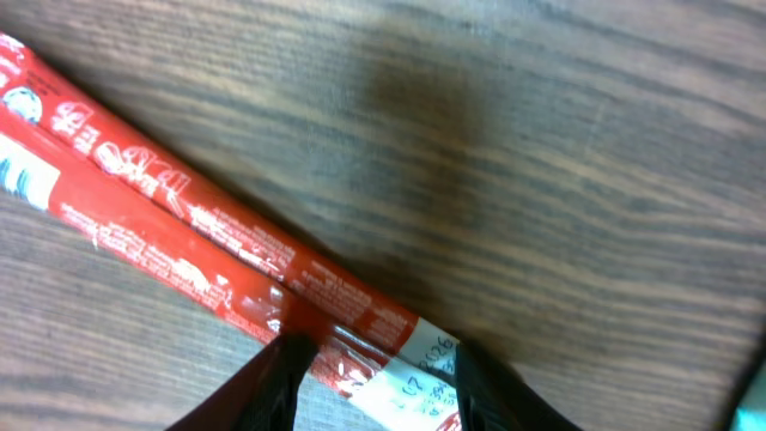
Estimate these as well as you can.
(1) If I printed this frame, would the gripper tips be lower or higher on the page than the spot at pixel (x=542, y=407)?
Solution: The gripper tips are higher in the frame.
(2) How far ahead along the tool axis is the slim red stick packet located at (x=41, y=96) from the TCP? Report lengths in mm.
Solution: It's 18 mm.
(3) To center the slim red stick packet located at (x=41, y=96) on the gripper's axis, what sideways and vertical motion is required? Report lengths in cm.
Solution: You'd move 7.7 cm left and 5.9 cm up.
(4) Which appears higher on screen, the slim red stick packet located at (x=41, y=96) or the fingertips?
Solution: In the photo, the slim red stick packet located at (x=41, y=96) appears higher than the fingertips.
